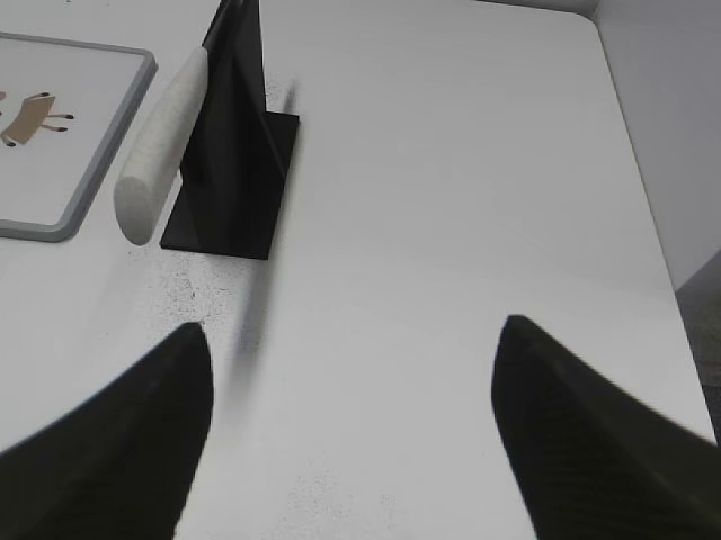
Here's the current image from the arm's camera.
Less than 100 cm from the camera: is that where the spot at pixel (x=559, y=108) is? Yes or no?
Yes.
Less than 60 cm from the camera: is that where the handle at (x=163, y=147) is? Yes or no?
Yes.
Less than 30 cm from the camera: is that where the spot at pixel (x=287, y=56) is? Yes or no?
No.
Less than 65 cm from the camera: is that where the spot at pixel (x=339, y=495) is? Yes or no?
Yes.
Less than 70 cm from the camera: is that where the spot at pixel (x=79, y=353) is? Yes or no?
Yes.
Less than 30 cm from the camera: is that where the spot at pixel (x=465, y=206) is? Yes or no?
No.
